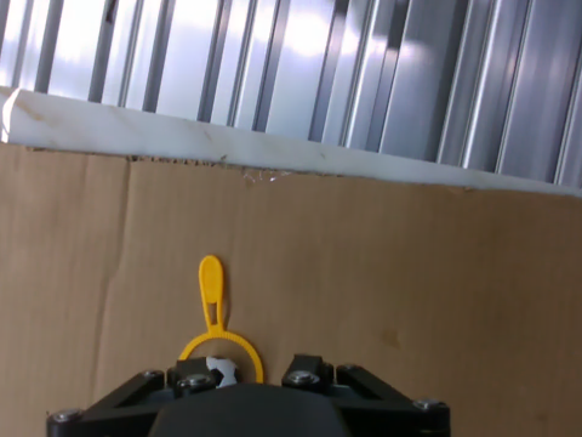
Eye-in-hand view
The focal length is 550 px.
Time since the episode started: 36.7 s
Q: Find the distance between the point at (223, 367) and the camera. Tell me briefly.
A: I'd estimate 13.9 in.
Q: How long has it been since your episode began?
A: 36.7 seconds
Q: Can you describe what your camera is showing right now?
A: A yellow ring-shaped object with a handle and something white inside the ring lies on brown cardboard, with my black gripper at the bottom edge and a ridged metallic surface beyond a white strip at the top.
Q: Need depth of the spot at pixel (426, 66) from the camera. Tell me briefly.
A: It's 14.9 in away.
